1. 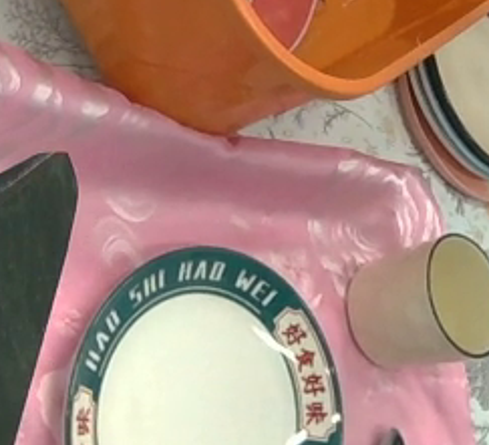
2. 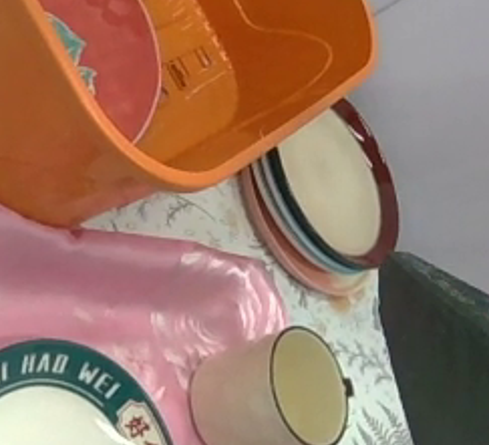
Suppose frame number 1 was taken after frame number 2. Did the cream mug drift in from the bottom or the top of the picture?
the bottom
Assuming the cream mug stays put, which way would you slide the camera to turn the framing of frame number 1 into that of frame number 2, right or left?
right
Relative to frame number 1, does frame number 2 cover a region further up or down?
up
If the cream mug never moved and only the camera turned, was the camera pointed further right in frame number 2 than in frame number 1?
yes
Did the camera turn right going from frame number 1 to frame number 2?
yes
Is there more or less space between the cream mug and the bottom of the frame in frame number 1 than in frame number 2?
more
